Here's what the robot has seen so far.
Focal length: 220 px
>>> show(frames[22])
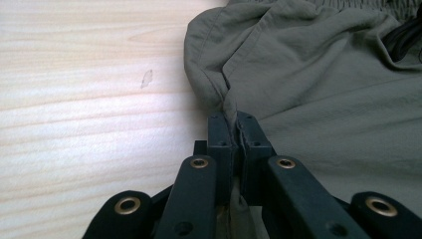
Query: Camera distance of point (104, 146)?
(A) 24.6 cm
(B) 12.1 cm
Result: B
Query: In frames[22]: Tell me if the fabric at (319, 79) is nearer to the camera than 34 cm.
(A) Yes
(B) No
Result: A
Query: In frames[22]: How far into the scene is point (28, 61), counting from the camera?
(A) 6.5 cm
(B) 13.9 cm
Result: B
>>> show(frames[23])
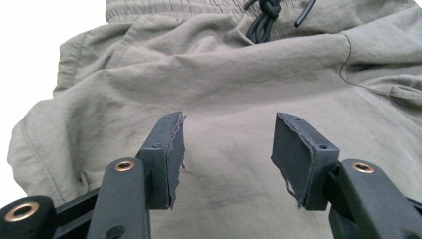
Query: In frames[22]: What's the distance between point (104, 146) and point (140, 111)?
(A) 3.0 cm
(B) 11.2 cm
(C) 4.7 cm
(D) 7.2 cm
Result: A
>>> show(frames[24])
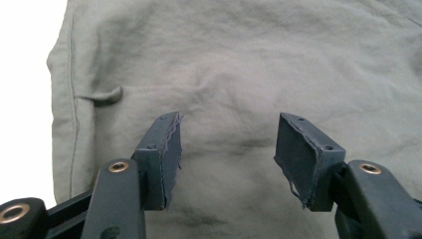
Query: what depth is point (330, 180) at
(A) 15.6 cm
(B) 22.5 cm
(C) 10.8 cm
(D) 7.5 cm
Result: D
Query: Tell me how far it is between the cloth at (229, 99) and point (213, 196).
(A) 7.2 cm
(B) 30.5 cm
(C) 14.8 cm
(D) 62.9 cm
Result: A
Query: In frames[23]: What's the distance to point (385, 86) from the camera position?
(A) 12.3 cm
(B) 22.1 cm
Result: B
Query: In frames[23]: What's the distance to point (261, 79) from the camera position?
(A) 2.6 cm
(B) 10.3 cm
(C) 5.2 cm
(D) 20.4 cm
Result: D
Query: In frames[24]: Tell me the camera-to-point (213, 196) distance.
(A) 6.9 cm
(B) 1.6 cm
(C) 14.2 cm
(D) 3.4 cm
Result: C
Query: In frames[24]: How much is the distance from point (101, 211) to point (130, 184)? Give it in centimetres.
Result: 1.1 cm
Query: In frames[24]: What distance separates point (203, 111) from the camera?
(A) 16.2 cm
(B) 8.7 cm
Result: A
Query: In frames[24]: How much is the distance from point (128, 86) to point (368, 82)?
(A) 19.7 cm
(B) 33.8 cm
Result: A
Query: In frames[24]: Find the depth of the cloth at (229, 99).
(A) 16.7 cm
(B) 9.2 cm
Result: A
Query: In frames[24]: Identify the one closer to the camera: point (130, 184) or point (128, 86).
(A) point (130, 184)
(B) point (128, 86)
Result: A
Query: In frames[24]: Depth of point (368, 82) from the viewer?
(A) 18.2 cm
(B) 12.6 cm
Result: A
